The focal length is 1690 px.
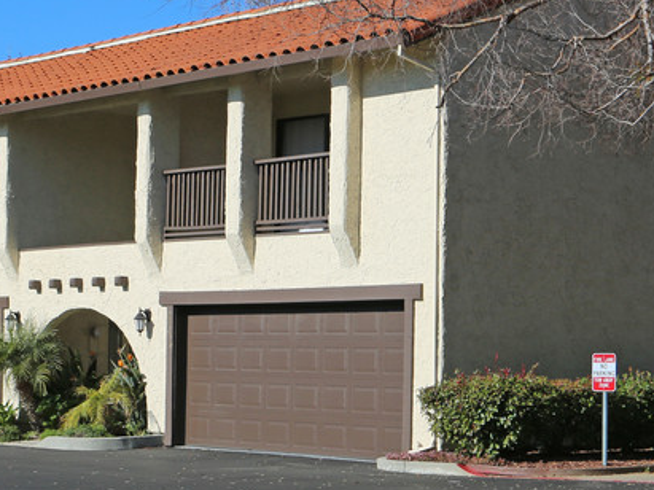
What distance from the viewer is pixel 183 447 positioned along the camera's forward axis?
2501 cm

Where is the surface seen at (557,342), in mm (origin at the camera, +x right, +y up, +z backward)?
(3168, -1340, -23727)

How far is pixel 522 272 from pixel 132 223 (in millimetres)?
9436

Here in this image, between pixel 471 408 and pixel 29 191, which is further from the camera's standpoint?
pixel 29 191

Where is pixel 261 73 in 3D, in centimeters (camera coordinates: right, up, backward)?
(-92, 242, -2383)

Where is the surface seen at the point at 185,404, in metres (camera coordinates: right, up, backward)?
(-2.12, -2.39, -25.30)

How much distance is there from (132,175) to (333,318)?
313 inches

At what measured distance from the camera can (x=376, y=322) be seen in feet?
74.8

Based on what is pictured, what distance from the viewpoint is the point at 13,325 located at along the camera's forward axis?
90.3 feet

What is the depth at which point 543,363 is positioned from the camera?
23.4 metres

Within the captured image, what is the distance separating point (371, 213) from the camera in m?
22.8

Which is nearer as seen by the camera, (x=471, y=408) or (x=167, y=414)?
(x=471, y=408)

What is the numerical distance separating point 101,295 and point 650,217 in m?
8.44

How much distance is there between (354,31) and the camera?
20833mm

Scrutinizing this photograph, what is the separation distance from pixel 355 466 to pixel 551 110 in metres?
5.32

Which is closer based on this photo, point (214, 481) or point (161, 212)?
point (214, 481)

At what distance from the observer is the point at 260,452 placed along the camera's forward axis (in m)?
24.1

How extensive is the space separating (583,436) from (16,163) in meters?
10.7

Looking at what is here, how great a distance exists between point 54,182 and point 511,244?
9116 millimetres

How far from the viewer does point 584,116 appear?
19794mm

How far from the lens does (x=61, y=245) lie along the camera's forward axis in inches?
1097
